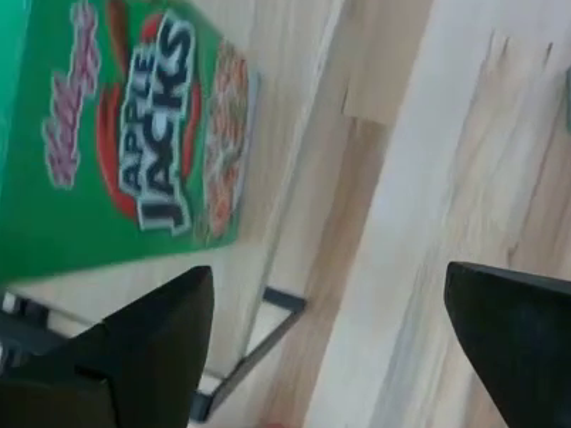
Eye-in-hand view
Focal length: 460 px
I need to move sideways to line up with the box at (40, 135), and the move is 55 mm to the left.
